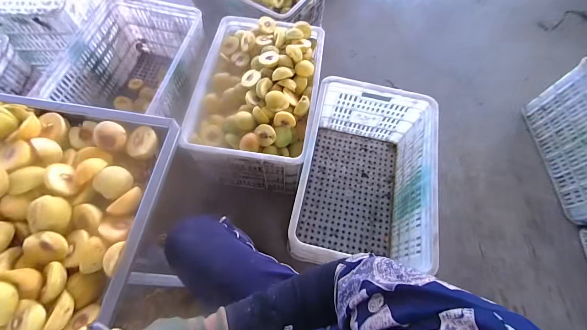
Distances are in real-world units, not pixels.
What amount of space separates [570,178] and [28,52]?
191.9 cm

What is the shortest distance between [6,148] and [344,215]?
0.842 m

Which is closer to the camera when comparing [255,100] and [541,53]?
[255,100]

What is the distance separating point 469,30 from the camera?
1360 millimetres

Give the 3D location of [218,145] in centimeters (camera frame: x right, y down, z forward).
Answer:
(-21.6, -5.6, 79.8)

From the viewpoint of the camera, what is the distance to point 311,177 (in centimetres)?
98.9

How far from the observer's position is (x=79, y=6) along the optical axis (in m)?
0.996

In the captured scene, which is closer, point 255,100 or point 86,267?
point 86,267

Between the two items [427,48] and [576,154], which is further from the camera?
[427,48]

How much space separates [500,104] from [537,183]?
353 mm

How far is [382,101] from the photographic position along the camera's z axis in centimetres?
88.4

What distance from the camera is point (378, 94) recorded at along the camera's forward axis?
860mm

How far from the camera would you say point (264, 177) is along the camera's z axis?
2.951 feet

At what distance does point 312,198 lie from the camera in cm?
95.8

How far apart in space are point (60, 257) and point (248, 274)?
31.5cm

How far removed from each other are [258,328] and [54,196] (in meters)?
0.427

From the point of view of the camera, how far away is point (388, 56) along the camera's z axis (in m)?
1.237

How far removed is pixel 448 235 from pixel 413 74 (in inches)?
27.40

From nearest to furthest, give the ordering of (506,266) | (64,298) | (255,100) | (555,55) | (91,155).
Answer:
(64,298) → (91,155) → (255,100) → (506,266) → (555,55)

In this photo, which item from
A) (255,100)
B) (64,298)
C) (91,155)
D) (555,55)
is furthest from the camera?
(555,55)

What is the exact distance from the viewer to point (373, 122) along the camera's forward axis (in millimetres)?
980

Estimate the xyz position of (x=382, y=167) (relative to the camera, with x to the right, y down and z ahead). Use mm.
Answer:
(326, 11, 1015)

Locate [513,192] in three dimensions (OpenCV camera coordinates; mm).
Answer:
(786, 99, 988)
